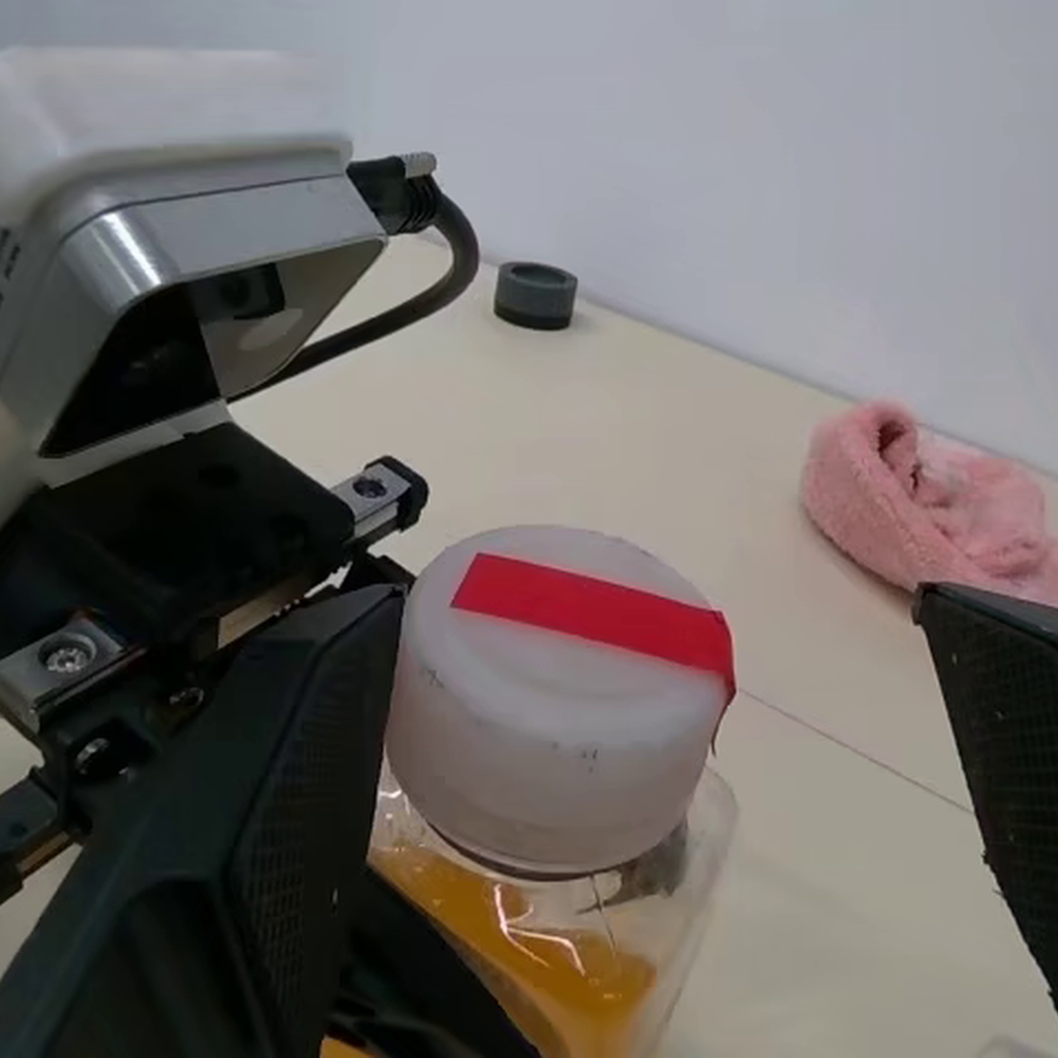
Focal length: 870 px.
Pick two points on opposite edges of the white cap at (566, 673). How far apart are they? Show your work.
Actual size ≈ 4.5 cm
Opposite edges: (535, 877), (588, 531)
Size in pixels = √((588 - 535)² + (877 - 531)²) = 350 px
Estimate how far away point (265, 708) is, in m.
0.069
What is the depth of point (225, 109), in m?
0.099
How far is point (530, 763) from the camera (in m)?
0.094
